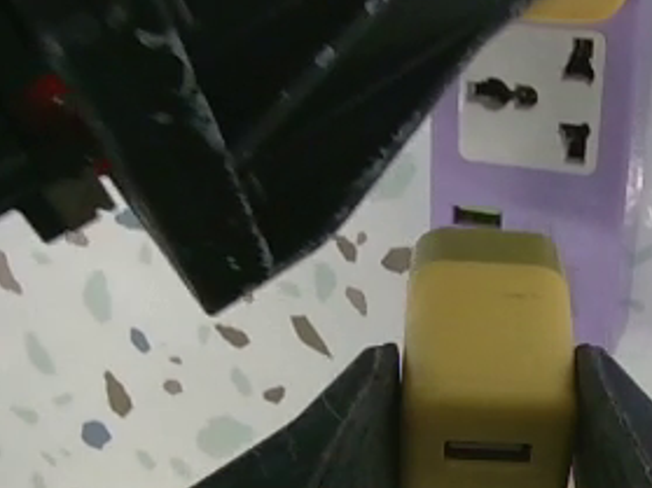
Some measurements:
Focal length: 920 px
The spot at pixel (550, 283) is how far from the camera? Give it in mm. The camera is 142 millimeters from the spot at pixel (550, 283).
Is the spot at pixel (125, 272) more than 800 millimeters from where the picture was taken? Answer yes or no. no
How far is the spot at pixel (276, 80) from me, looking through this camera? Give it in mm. 111 millimeters or so.
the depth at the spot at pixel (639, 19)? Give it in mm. About 192 millimeters.
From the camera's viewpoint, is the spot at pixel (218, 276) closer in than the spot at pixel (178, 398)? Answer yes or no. yes
